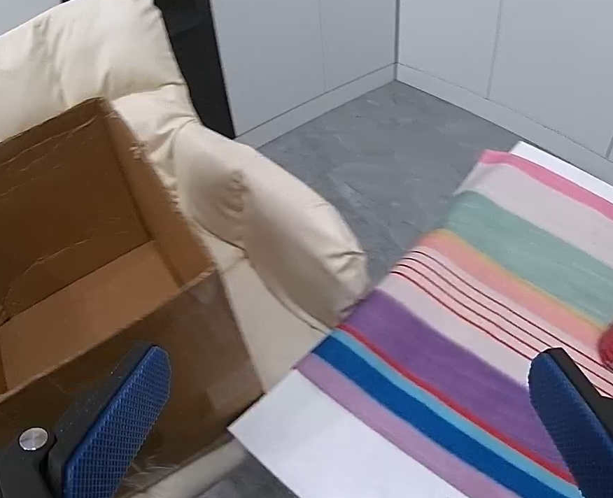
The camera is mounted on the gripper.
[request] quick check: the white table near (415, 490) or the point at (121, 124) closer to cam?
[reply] the white table near (415, 490)
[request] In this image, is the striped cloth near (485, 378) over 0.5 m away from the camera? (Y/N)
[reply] N
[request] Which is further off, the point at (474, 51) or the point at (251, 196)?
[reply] the point at (474, 51)
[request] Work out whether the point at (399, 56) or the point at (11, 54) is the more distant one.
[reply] the point at (399, 56)
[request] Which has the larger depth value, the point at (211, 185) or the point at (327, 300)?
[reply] the point at (211, 185)
